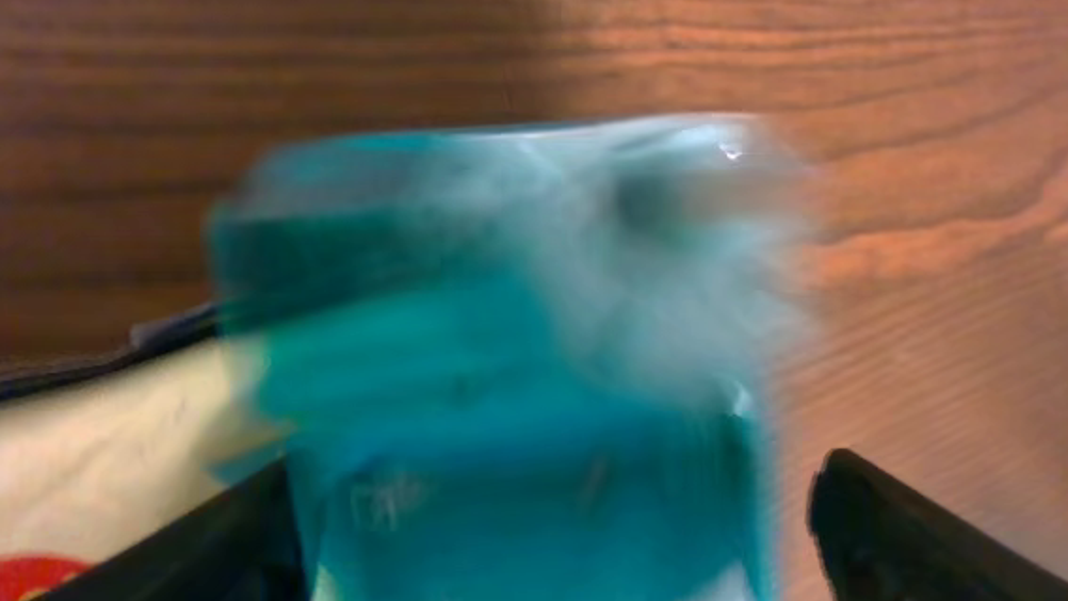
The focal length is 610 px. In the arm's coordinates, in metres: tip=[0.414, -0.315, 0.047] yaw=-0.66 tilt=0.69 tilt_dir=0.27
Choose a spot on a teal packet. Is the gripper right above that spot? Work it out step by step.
Teal packet: pixel (522, 381)
Where the gripper would land: (457, 425)
Error right in the picture ≈ 0.016 m
Error up in the picture ≈ 0.010 m
Picture right, in the arm's axes = (cos(yaw), sin(yaw)) = (cos(-0.66), sin(-0.66)) = (0.790, -0.613)
Picture up, in the arm's axes = (-sin(yaw), cos(yaw)) = (0.613, 0.790)
Move = error right * picture right + error up * picture up = 0.016 * (0.790, -0.613) + 0.010 * (0.613, 0.790) = (0.019, -0.002) m
Target = tip + move = (0.414, -0.315) + (0.019, -0.002) = (0.433, -0.317) m
Distance to move = sqrt(0.019^2 + (-0.002)^2) = 0.019 m
Lined up (within 0.02 m)? 0.019 < 0.02, so yes
